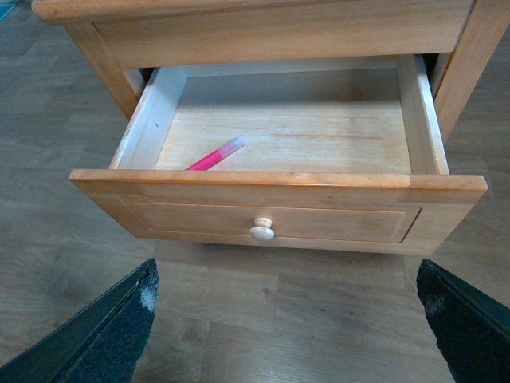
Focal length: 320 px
- how far do the fingers have to go forward to get to the drawer at (340, 163)
(Unit: cm)
- roughly 28 cm
- Is the gripper going to be short of the round knob at (260, 233) even after moving 25 cm in the direction it points? Return a boolean.
- false
- The drawer at (340, 163) is on the left or the right of the end effector?
- right
- Are the gripper fingertips closer than 40 cm to the pink marker at (236, 144)? Return a boolean.
- true
